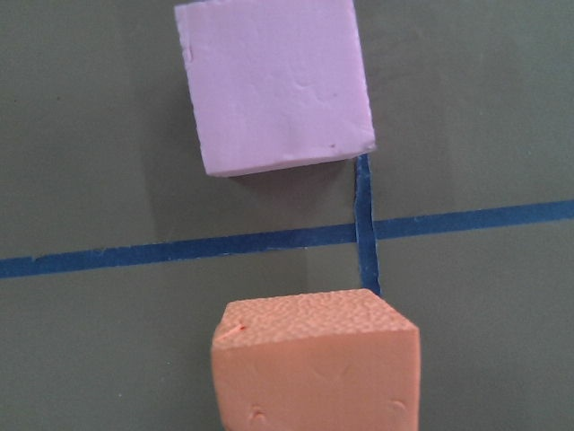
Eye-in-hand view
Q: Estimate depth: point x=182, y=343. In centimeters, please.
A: 21.2 cm, roughly.
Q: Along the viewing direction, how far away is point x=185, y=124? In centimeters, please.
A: Depth: 20.4 cm.
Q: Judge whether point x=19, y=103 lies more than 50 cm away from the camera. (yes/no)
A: no
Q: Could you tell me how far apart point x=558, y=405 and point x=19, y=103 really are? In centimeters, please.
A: Approximately 31.5 cm.
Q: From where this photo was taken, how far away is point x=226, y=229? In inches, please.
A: It's roughly 8.2 in from the lens.
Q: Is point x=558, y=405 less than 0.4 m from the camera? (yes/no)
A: yes
